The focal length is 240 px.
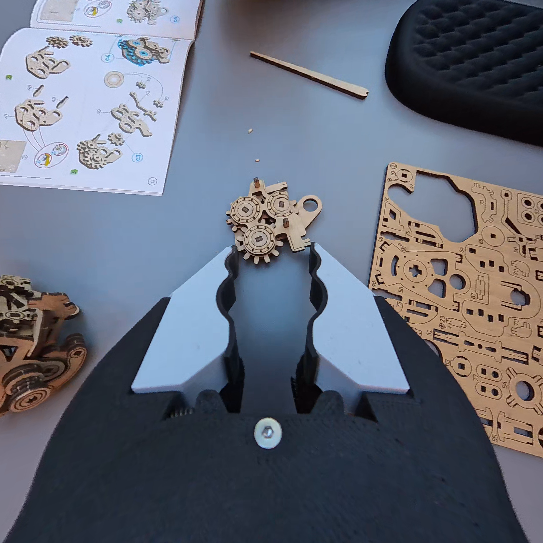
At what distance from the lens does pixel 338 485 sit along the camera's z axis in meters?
0.044

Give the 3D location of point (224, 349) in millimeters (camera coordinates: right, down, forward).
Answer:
(-14, 23, 73)

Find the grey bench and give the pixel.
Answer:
[115,245]

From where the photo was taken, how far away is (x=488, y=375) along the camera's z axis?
13.7 cm

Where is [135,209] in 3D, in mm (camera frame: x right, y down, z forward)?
(-93, -43, 164)

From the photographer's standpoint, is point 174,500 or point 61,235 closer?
point 174,500

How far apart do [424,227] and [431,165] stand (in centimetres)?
5.4

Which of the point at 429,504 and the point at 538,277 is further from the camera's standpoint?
the point at 538,277

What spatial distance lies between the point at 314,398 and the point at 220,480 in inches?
4.02

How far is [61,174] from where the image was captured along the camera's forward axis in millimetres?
170

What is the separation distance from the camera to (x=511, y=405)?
133mm

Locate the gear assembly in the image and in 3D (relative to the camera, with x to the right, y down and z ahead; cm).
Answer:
(269, 221), at (-0.1, -3.5, 15.9)

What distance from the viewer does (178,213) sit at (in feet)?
0.536

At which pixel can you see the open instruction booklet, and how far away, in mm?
[90,108], 181 mm

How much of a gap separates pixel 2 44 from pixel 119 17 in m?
0.099

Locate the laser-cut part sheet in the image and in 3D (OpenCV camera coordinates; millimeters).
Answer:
(469,306), at (124, 21, 147)

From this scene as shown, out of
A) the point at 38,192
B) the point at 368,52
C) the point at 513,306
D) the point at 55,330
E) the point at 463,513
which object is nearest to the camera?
the point at 463,513

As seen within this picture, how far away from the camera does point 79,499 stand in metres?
0.043

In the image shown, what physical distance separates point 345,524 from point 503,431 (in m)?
0.153

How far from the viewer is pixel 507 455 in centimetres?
12.9

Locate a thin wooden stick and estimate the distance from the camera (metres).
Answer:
(310, 76), 0.191 metres

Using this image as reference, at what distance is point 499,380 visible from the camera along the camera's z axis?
5.36 inches
